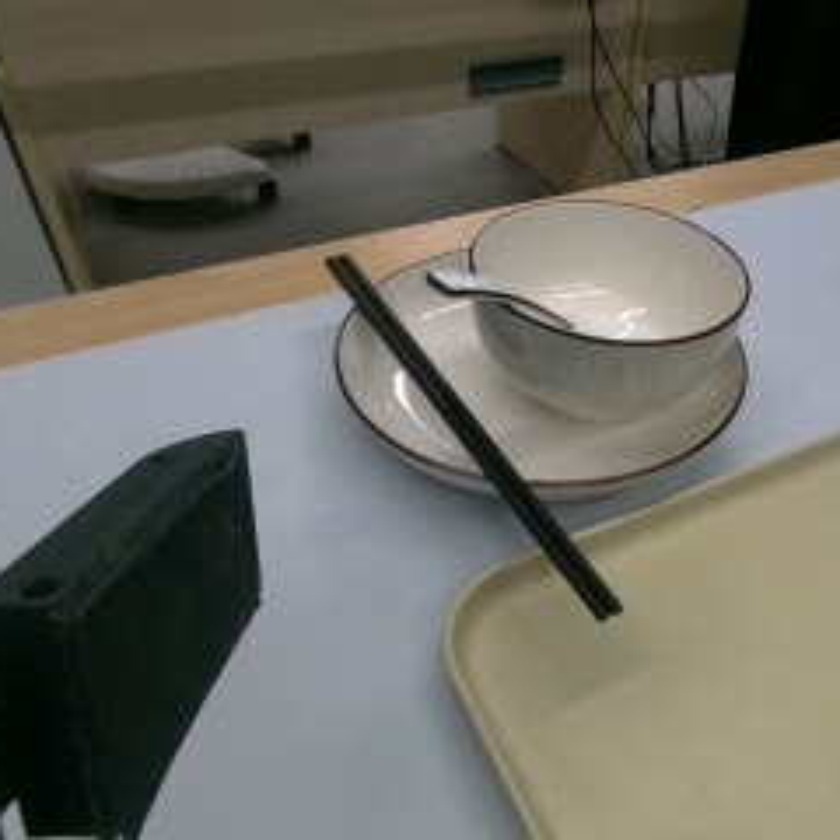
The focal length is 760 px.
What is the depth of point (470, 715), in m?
0.227
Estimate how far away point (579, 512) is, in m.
0.304
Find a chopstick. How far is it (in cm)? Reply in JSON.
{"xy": [484, 449], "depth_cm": 27.5}
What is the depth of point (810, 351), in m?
0.394
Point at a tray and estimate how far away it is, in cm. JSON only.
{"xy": [757, 708], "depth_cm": 24.1}
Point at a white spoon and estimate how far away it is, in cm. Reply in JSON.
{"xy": [456, 285], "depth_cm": 26.2}
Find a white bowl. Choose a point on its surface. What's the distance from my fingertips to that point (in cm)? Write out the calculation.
Where the fingertips would meet: at (562, 470), depth ≈ 11.4 cm
White bowl: at (624, 267), depth ≈ 35.6 cm
Forward = object depth - fingertip depth = 35.6 - 11.4 = 24.2 cm
Right of the fingertips ≈ 5.0 cm
Down from the fingertips ≈ -7.9 cm
Straight-line distance = sqrt(forward^2 + right^2 + down^2) = sqrt(24.2^2 + 5.0^2 + (-7.9)^2) = 25.9 cm
